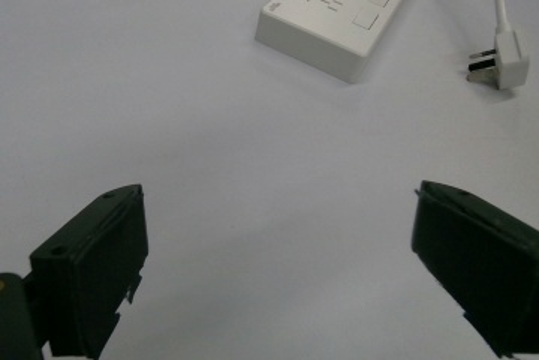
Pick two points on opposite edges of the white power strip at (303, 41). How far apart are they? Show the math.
True size ≈ 8.9 cm
Edge pixels: (259, 41), (378, 41)
Apparent size = 378 − 259 = 119 px
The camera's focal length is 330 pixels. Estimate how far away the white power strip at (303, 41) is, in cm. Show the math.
Depth = focal length × true size ÷ apparent size = 330 × 8.9 ÷ 119 = 24.7 cm
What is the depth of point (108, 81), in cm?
21.7
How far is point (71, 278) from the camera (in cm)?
6.2
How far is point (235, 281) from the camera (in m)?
0.153
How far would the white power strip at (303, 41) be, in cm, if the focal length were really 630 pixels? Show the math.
Depth = focal length × true size ÷ apparent size = 630 × 8.9 ÷ 119 = 47.1 cm
